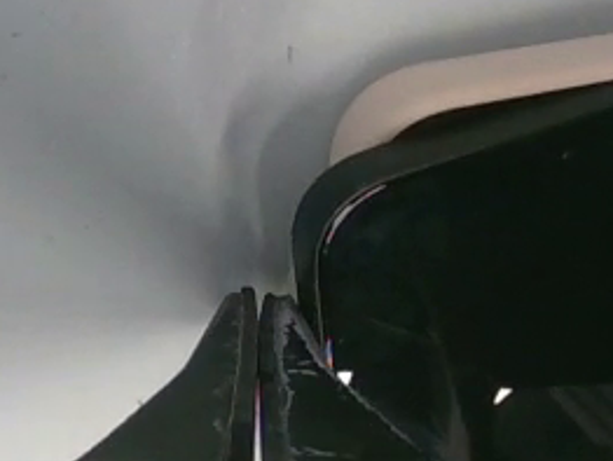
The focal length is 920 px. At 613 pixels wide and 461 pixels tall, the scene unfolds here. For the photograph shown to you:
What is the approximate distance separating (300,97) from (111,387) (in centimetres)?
5.9

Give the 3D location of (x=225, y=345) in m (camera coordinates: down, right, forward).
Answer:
(0.015, -0.010, 0.118)

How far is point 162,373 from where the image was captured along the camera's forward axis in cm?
15.6

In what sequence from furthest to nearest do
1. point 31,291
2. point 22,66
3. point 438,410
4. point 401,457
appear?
1. point 438,410
2. point 31,291
3. point 22,66
4. point 401,457

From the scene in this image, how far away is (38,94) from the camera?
11.9 centimetres

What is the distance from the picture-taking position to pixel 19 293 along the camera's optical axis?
135 mm

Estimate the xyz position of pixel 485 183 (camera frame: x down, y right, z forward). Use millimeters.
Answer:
(-7, 27, 138)

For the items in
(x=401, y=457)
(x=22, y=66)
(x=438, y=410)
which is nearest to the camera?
(x=401, y=457)

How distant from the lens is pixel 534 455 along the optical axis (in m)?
0.178

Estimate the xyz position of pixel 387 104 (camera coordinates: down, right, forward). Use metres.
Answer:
(-0.019, 0.012, 0.134)

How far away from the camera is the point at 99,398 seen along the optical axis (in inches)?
6.04

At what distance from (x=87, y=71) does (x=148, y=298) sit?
4.1cm

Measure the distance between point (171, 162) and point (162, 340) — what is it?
0.112 feet

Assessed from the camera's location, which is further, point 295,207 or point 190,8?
point 295,207

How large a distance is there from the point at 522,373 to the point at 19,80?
0.099m

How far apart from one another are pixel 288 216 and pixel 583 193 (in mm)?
47

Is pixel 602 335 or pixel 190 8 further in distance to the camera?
pixel 602 335

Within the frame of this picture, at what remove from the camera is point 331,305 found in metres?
0.138

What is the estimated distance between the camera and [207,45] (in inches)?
4.90

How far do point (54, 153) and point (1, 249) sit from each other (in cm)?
1.7

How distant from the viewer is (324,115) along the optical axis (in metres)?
0.139

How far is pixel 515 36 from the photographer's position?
144 mm

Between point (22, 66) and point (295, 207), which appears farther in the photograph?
point (295, 207)
